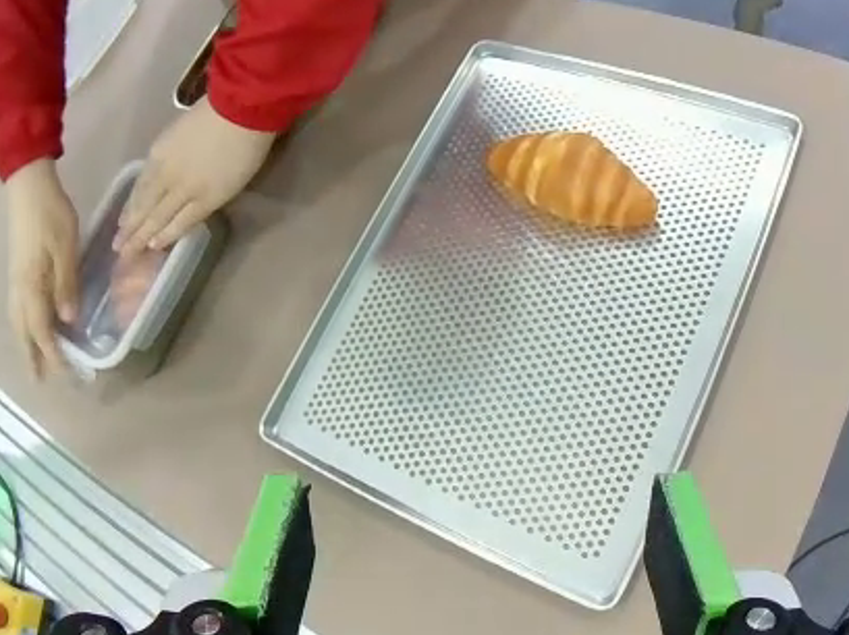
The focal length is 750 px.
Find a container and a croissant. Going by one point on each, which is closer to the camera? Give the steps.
Container: pixel (138, 297), depth ≈ 62.4 cm
Croissant: pixel (567, 173), depth ≈ 55.7 cm
Compare the depths: 55.7 < 62.4
Closer to the camera: croissant
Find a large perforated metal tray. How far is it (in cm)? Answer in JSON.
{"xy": [503, 370], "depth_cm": 55.6}
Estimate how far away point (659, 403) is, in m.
0.516
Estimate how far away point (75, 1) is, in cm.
94.2
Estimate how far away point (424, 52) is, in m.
0.704
